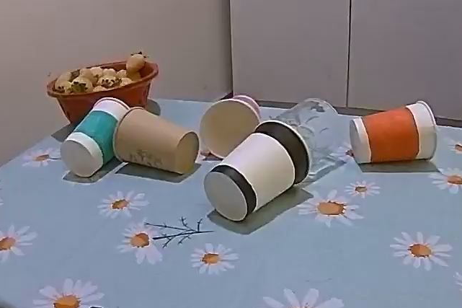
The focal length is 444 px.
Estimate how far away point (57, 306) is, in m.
0.309
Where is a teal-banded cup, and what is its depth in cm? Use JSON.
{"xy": [93, 141], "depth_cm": 48.4}
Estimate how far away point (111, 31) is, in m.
1.105
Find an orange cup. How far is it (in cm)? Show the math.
Position in the image: (393, 132)
Edge pixels: (349, 139), (436, 129)
Size in pixels = √((436 - 349)² + (139 - 129)²) = 88 px
Real size ≈ 10.3 cm
Depth = focal length × real size / size in pixels = 444 × 10.3 / 88 = 52.0 cm
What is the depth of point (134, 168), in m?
0.522
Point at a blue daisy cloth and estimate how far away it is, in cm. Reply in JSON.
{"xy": [334, 275], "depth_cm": 35.1}
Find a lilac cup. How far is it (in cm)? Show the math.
Position in the image: (230, 125)
Edge pixels: (200, 146), (252, 100)
Size in pixels = √((252 - 200)² + (146 - 100)²) = 69 px
Real size ≈ 8.5 cm
Depth = focal length × real size / size in pixels = 444 × 8.5 / 69 = 54.7 cm
